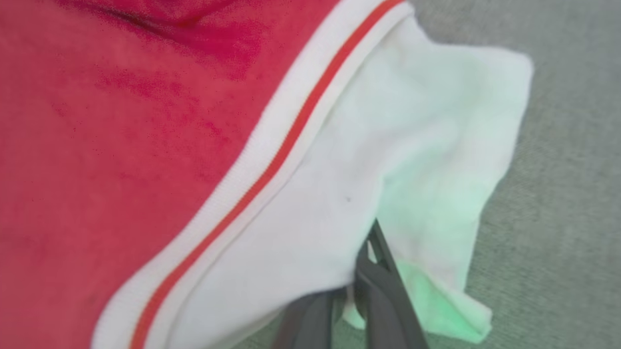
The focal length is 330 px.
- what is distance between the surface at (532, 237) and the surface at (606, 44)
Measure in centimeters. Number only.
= 11.0
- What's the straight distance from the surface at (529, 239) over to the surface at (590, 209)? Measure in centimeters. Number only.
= 3.3
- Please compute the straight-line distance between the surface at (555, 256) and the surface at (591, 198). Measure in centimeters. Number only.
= 3.2
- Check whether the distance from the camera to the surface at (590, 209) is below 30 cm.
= Yes.
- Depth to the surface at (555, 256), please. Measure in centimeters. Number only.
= 12.7
